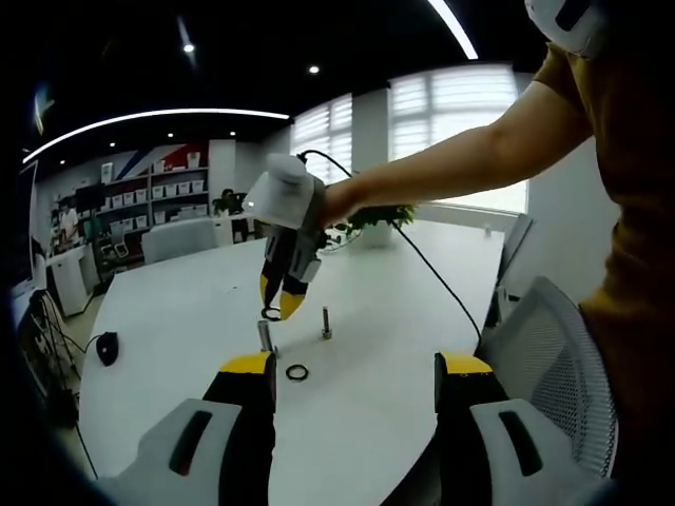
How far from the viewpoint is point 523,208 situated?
5.170 feet

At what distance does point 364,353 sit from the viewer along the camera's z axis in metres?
0.34

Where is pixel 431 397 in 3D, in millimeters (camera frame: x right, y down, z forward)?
(113, 188, 244)

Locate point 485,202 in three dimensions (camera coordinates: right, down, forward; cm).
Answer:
(134.1, -54.6, 183.6)

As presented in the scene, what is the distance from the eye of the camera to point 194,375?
0.25m

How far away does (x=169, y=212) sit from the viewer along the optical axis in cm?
306.4

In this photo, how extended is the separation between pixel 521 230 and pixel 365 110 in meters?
2.49

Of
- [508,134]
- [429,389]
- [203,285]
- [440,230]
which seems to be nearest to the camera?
[508,134]

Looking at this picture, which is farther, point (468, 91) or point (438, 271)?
point (468, 91)

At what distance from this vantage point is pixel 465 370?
8.4cm

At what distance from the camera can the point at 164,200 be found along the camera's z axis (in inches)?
115.94

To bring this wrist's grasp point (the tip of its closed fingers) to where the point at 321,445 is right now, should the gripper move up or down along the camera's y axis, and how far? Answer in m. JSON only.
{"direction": "down", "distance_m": 0.146}

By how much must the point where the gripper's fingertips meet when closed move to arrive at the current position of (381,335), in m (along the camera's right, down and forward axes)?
(0.057, 0.083, 0.275)

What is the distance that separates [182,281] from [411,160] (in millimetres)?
744

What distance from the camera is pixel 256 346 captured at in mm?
346

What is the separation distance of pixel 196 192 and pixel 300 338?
14.467 ft

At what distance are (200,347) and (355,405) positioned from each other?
0.29m

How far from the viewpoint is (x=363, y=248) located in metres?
1.04

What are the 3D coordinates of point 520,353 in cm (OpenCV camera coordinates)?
(27.2, 15.0, 25.1)

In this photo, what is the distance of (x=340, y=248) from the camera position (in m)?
1.04

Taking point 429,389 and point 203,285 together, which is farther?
point 203,285

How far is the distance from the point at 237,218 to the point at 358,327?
2654 mm

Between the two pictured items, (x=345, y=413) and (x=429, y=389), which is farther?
(x=429, y=389)

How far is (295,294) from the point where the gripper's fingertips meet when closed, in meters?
0.17

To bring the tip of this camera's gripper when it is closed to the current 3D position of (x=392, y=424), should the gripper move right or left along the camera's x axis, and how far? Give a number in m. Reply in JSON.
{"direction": "right", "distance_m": 0.050}

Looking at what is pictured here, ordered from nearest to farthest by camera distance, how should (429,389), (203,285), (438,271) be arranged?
(429,389) < (203,285) < (438,271)

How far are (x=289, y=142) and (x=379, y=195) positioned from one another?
4151 mm
